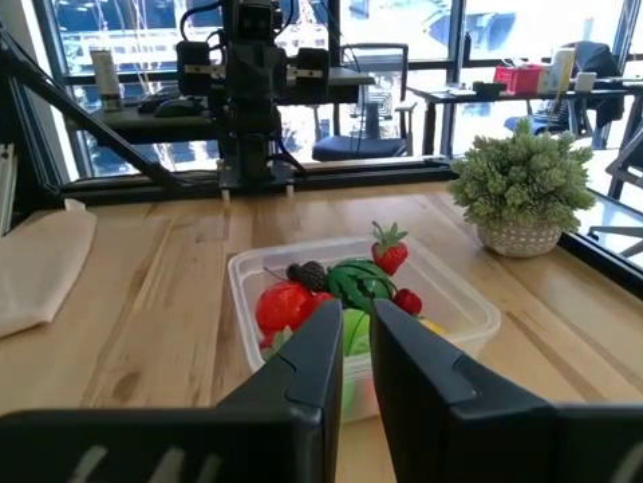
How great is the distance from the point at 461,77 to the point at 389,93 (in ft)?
3.051

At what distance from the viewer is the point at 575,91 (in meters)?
2.493

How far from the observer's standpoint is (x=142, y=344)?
40.2 centimetres

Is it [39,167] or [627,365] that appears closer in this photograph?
[627,365]

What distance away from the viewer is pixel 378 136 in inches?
113.65

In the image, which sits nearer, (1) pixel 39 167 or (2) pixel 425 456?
(2) pixel 425 456

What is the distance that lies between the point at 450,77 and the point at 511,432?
3.914 metres

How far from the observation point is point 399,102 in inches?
115.13

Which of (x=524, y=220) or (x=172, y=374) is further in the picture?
(x=524, y=220)

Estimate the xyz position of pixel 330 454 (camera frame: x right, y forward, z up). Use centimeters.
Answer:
(0.1, 7.1, -3.5)

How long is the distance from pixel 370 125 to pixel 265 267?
8.689ft

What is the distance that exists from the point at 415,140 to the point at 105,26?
200.6cm

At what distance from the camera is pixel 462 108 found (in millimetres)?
3041

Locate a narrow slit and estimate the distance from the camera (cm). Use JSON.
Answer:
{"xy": [355, 322], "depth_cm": 33.3}

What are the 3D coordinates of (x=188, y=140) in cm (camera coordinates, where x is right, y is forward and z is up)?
(-34.9, 112.6, 26.4)

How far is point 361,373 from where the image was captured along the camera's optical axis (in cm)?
27.3

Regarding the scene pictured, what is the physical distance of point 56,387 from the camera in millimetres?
349

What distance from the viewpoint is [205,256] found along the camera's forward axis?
571mm
